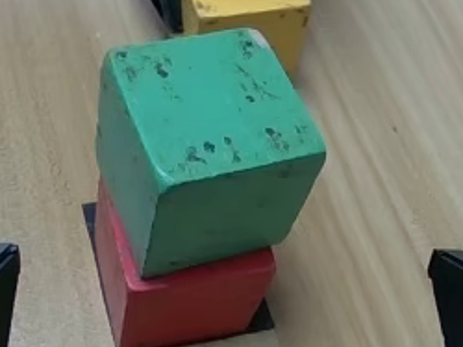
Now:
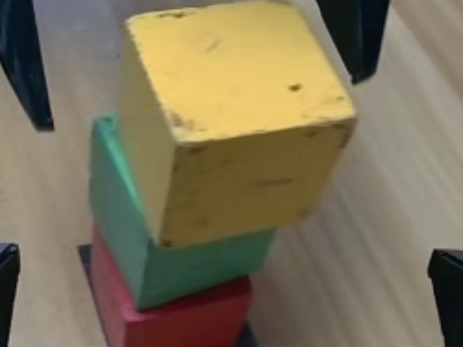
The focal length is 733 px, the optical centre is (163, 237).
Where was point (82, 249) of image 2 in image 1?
[86, 207]
